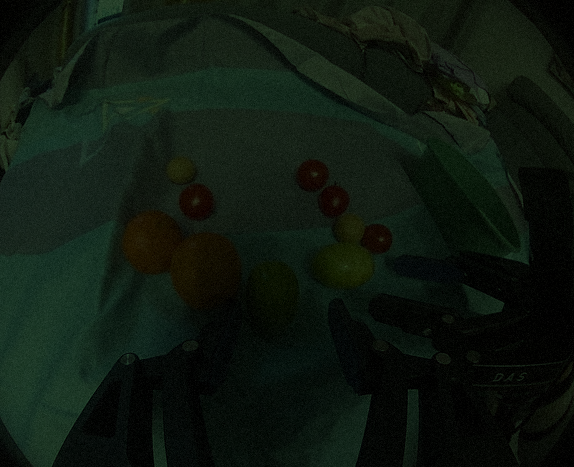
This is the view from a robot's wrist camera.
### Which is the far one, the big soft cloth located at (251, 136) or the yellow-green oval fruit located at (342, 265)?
the big soft cloth

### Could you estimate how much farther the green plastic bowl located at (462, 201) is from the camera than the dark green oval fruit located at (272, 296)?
4.6 cm

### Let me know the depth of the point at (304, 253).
17.3 cm

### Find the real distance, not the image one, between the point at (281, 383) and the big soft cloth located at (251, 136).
23.3 cm

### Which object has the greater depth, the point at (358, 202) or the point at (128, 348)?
the point at (358, 202)

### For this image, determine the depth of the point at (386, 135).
35.1 cm

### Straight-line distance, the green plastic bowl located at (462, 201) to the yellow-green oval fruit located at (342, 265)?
15.3 cm

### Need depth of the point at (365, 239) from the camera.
18.3 cm

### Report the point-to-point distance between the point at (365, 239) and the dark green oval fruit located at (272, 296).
10.5 cm

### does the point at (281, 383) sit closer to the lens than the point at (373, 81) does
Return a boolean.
true

